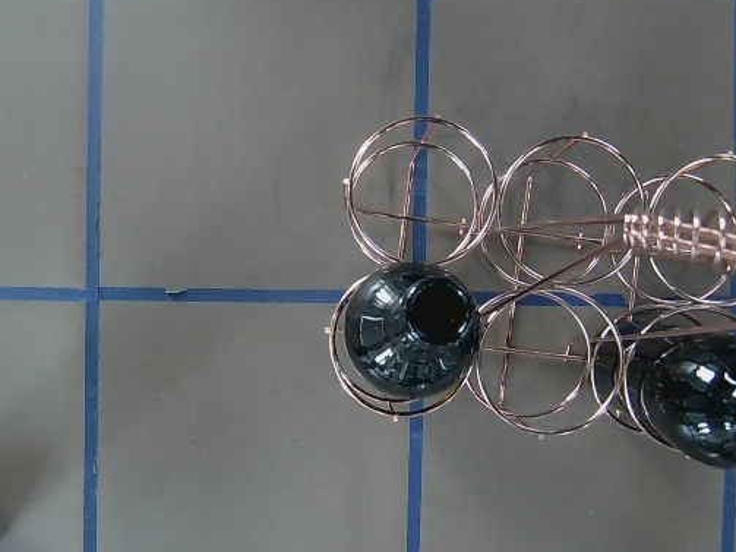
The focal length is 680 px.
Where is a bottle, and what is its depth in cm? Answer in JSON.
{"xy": [411, 315], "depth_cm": 25.1}
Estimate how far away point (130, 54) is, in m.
0.500
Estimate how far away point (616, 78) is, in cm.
50.1
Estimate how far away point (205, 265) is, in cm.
50.5
